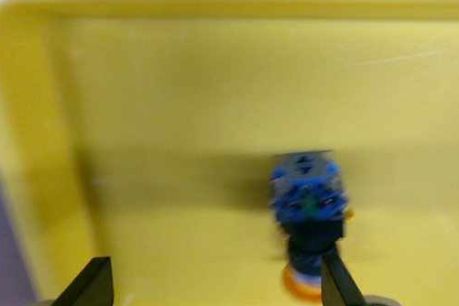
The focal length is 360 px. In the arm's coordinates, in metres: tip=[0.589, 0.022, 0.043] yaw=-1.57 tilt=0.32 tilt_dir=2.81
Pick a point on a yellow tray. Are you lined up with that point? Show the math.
Yellow tray: pixel (220, 31)
Where the gripper would land: (230, 200)
Error right in the picture ≈ -0.003 m
Error up in the picture ≈ 0.097 m
Picture right, in the arm's axes = (cos(yaw), sin(yaw)) = (cos(-1.57), sin(-1.57)) = (0.001, -1.000)
Picture up, in the arm's axes = (-sin(yaw), cos(yaw)) = (1.000, 0.001)
Move = error right × picture right + error up × picture up = -0.003 × (0.001, -1.000) + 0.097 × (1.000, 0.001) = (0.097, 0.003) m
Target = tip + move = (0.589, 0.022) + (0.097, 0.003) = (0.686, 0.025) m
Length of the move = √(0.097² + 0.003²) = 0.097 m
Lined up (within 0.02 m)? 0.097 ≥ 0.02, so no
